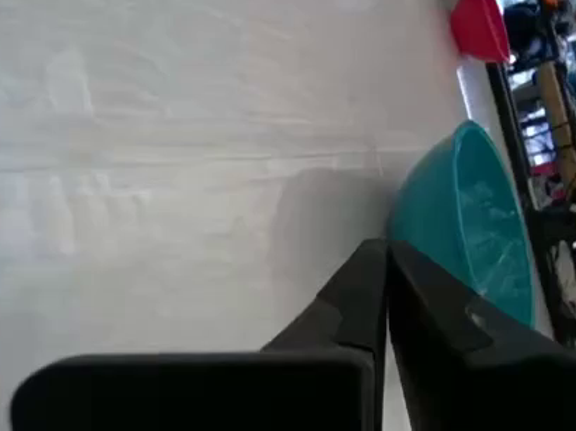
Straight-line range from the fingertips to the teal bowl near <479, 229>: 26.2 centimeters.
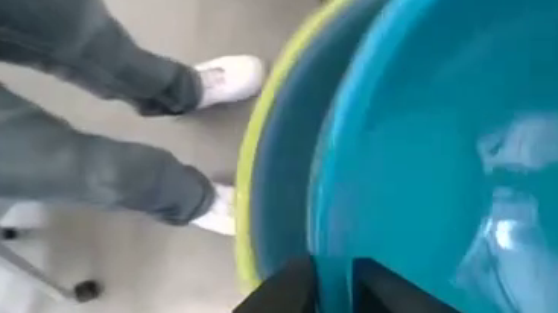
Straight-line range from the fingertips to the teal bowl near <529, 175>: 8.7 centimeters.
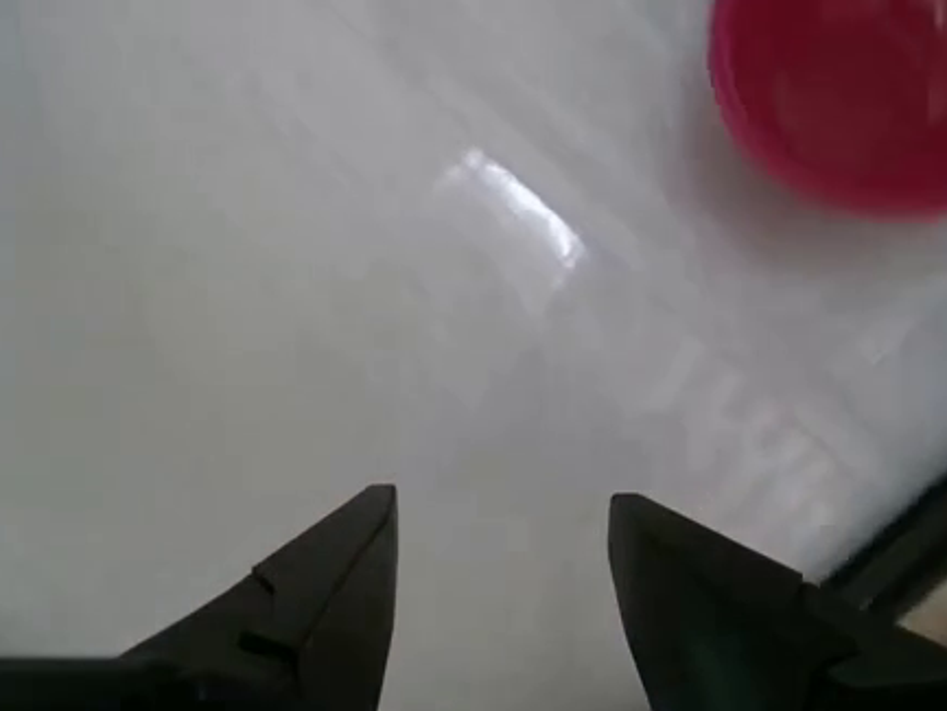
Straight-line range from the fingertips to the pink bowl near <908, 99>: 23.1 centimeters.
